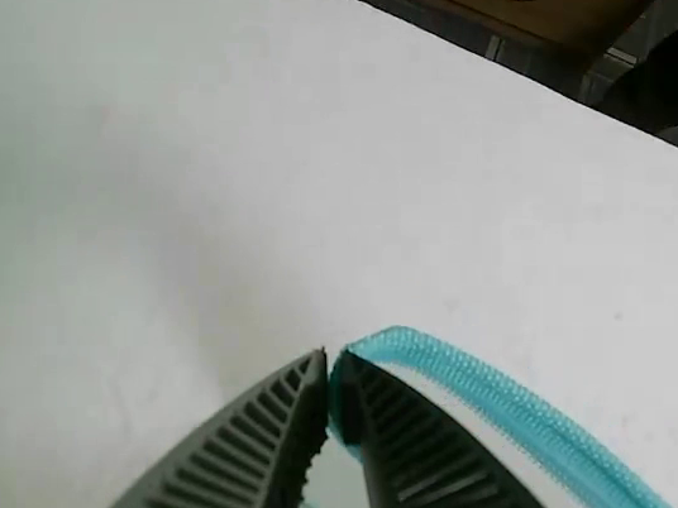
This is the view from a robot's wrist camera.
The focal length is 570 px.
Q1. Pixel (87, 263) is how far from the camera (mm)?
A1. 298

Q2. camera to pixel (180, 202) distance pls
In mm, please.
A2. 313

Q3. Is pixel (122, 460) nearer the camera than pixel (401, 205) is?
A3. yes

Q4. Estimate the distance from the camera to pixel (173, 384). In mm, please.
A4. 286

Q5. Looking at this photo, what's the depth of pixel (504, 319) (mm)?
A5. 316

Q6. Straight-line distance, pixel (87, 263) to pixel (180, 202) (mm)?
A6. 55

Q7. Depth of pixel (281, 217) from the viewer (mm)?
A7. 318

